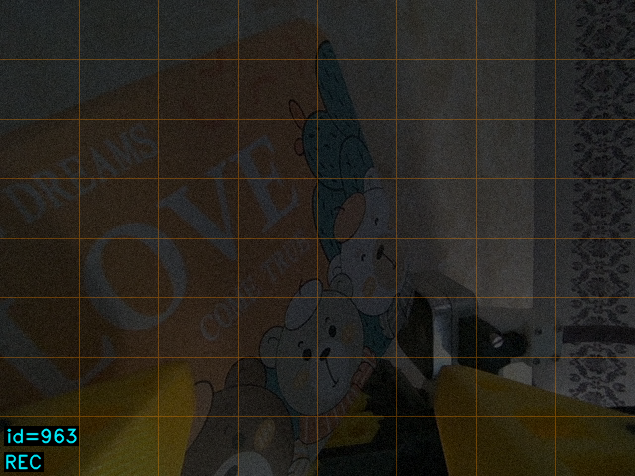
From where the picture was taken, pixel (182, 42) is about 17.1 centimetres away.
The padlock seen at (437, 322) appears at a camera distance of 16.8 centimetres.
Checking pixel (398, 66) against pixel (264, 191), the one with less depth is pixel (264, 191).
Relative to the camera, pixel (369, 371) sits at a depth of 15.6 centimetres.
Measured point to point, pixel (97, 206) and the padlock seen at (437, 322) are 13.8 centimetres apart.
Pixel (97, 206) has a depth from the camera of 8.1 centimetres.
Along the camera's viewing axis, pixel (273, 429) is 12.1 centimetres out.
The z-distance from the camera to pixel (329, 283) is 13.8 centimetres.
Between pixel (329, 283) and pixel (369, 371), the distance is 4.5 centimetres.
